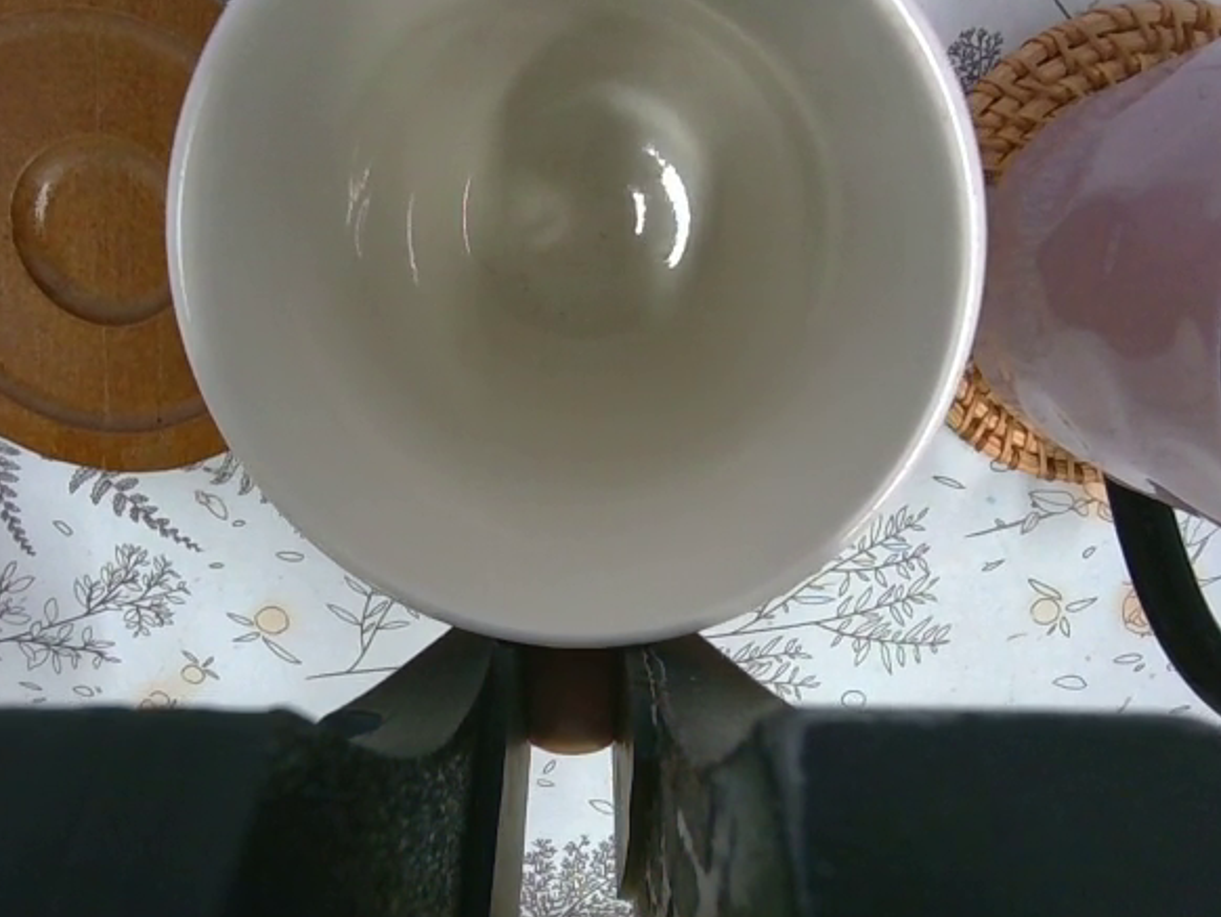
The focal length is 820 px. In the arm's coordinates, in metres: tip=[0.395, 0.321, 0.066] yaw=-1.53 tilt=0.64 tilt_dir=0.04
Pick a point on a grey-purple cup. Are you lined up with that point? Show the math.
Grey-purple cup: pixel (1117, 273)
Where the gripper would land if lowered vertically: (574, 573)
Error right in the picture ≈ 0.084 m
Error up in the picture ≈ 0.053 m
Picture right, in the arm's axes = (cos(yaw), sin(yaw)) = (cos(-1.53), sin(-1.53)) = (0.041, -0.999)
Picture up, in the arm's axes = (-sin(yaw), cos(yaw)) = (0.999, 0.041)
Move = error right · picture right + error up · picture up = 0.084 · (0.041, -0.999) + 0.053 · (0.999, 0.041) = (0.056, -0.082) m
New position = tip + move = (0.395, 0.321) + (0.056, -0.082) = (0.451, 0.239) m
Length of the move = √(0.056² + (-0.082)²) = 0.099 m
Lined up (within 0.02 m)? 0.099 ≥ 0.02, so no
